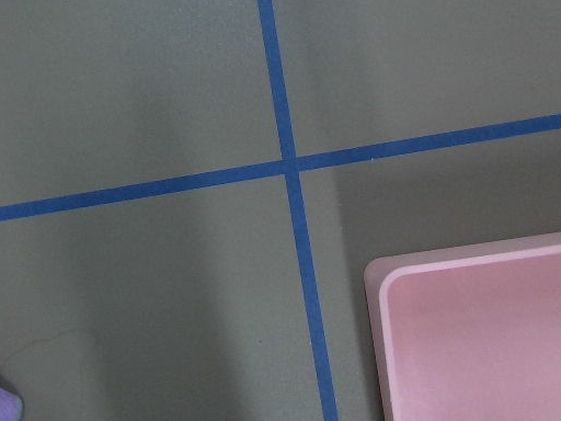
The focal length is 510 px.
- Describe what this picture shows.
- A grey surface is crossed by two blue lines, with part of a pink bin at the lower right and a bit of a purple object at the lower left edge.
- Depth reading at the surface at (45, 3)? Tell me briefly.
- It's about 35.0 centimeters away.
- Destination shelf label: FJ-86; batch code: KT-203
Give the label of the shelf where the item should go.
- The item should go to the shelf labelled FJ-86.
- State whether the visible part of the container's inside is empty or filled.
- Empty
- distance camera the pink bin near (503, 352)
Tell me briefly.
- The depth is 35.5 centimeters.
- Compute the depth of the surface at (77, 202) in camera coordinates. Tell me briefly.
- Looks like 35.3 centimeters.
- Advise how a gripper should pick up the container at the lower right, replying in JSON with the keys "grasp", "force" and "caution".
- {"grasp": "pinch the rim or side wall", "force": "moderate", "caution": "keep it level while lifting and avoid bending the wall"}
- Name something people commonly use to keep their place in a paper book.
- A bookmark
